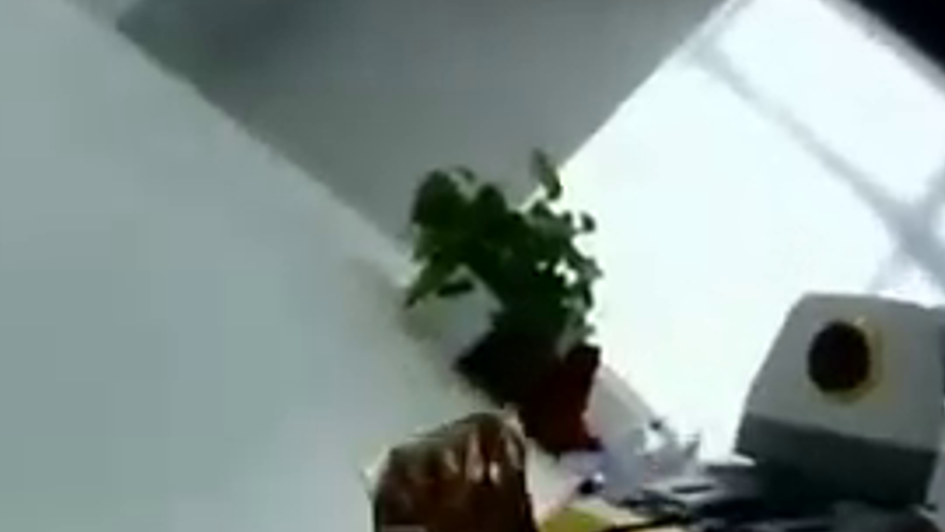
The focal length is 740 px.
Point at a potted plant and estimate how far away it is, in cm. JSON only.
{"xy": [488, 246], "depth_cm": 114.1}
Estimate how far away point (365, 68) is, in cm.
316.6
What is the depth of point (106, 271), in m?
0.428
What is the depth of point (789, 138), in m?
2.506
